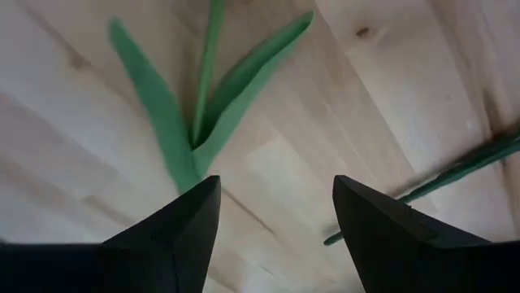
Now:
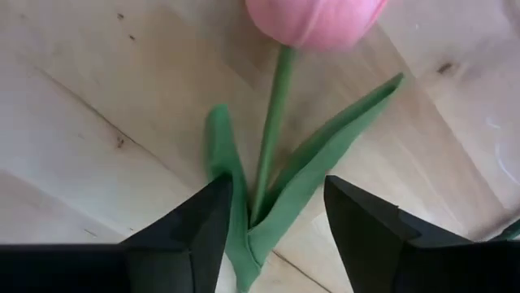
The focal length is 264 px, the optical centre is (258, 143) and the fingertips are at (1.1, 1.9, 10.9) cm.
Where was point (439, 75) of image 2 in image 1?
[358, 38]
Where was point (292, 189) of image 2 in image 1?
[227, 115]
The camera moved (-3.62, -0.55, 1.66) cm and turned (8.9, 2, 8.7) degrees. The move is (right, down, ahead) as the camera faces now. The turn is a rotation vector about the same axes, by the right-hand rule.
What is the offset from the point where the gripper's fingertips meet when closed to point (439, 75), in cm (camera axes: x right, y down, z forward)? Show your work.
In image 1: (358, 38)
Lens distortion: small
Without the rotation = (358, 38) rotated by (-8.9, -2, -8.7) degrees = (330, 72)
Disparity in x = 330 - 439 = -109 px
Pixels from centre = 330 - 258 = 72 px
Depth = (focal length × move right - pixels from centre × move ahead) / disparity = (264 × (-3.62) - 72 × 1.66) / (-109) = (-955.68 - 119.52) / (-109) = -1075.2 / (-109) = 9.9 cm
Right of the camera = (x - centre x) × depth / focal length = (439 - 258) × 9.9 / 264 = 6.8 cm
Down from the camera = (y - centre y) × depth / focal length = (75 - 143) × 9.9 / 264 = -2.6 cm
From the fingertips = (right, down, depth) - fingertips = (6.8, -2.6, 9.9) - (1.1, 1.9, 10.9) = (5.7, -4.5, -1.0) cm
Between the fingers? no
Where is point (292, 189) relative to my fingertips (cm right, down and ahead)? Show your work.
In image 1: (227, 115)
Lens distortion: small
Without the rotation = (227, 115) rotated by (-8.9, -2, -8.7) degrees = (217, 162)
Disparity in x = 217 - 292 = -75 px
Pixels from centre = 217 - 258 = -41 px
Depth = (focal length × move right - pixels from centre × move ahead) / disparity = (264 × (-3.62) - (-41) × 1.66) / (-75) = (-955.68 - (-68.06)) / (-75) = -887.62 / (-75) = 11.8 cm
Right of the camera = (x - centre x) × depth / focal length = (292 - 258) × 11.8 / 264 = 1.5 cm
Down from the camera = (y - centre y) × depth / focal length = (189 - 143) × 11.8 / 264 = 2.1 cm
From the fingertips = (right, down, depth) - fingertips = (1.5, 2.1, 11.8) - (1.1, 1.9, 10.9) = (0.4, 0.2, 0.9) cm
Between the fingers? maybe
